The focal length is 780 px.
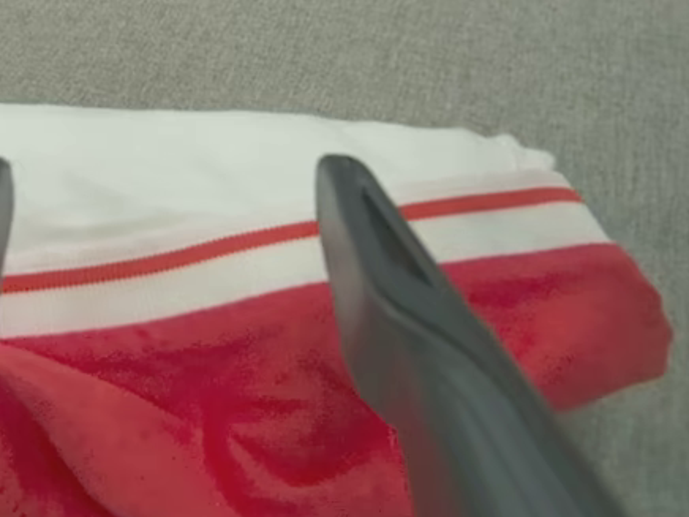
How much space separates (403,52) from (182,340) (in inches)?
5.67

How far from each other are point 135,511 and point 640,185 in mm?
167

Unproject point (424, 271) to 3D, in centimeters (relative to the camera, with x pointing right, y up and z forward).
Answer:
(0.8, -0.1, 8.9)

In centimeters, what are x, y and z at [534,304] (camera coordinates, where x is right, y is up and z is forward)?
(3.4, -0.8, 16.0)

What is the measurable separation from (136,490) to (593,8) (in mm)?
222

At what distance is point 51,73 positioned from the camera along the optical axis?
237 millimetres

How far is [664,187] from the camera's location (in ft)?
0.774

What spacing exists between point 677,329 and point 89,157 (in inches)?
5.71

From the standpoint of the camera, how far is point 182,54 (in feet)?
0.803

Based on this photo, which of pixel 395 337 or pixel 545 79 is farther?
pixel 545 79

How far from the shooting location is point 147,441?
13.2cm

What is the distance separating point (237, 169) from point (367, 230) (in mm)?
70

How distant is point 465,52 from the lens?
10.04 inches

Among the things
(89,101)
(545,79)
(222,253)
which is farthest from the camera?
(545,79)

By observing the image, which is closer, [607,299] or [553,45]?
[607,299]

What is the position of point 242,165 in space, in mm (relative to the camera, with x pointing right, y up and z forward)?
(-20, 19, 160)

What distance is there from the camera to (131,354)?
143mm

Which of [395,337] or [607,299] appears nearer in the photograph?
[395,337]

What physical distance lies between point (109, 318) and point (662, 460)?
124 millimetres

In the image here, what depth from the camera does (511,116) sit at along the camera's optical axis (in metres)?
0.243

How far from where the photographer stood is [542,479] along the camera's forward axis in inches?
2.78

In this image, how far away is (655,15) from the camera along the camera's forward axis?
0.901ft

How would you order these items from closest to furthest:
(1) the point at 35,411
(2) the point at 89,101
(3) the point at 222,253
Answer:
(1) the point at 35,411 < (3) the point at 222,253 < (2) the point at 89,101
